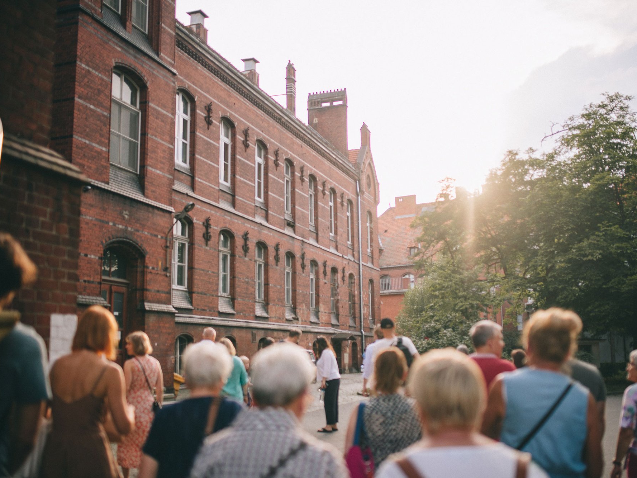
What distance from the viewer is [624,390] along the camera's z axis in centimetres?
2306

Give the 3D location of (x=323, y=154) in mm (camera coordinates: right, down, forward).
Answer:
(249, -4481, 31707)

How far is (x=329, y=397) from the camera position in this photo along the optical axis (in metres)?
11.4

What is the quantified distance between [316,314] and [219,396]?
87.7 ft

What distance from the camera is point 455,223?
3081cm

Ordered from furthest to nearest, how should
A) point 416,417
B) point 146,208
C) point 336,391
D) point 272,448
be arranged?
point 146,208 → point 336,391 → point 416,417 → point 272,448

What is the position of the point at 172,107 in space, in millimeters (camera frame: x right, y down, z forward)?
(-4194, -3765, 17365)

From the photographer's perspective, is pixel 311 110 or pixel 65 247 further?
pixel 311 110

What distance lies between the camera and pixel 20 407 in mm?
2860

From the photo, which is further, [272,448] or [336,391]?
[336,391]

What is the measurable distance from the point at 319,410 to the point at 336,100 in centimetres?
2561

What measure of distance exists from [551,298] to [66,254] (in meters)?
24.3

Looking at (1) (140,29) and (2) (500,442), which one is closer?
(2) (500,442)

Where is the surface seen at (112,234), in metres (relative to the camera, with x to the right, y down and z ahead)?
(-4.89, -0.10, 14.39)

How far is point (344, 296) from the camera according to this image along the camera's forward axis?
110ft

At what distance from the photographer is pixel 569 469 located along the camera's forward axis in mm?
3080

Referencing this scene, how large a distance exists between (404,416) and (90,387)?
1950 millimetres

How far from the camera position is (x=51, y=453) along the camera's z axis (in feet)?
11.5

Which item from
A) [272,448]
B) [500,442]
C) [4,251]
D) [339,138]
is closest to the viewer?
[272,448]

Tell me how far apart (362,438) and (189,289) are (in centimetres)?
1593

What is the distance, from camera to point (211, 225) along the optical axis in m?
20.4

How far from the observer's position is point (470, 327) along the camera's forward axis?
107ft

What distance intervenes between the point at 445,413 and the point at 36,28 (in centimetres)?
514
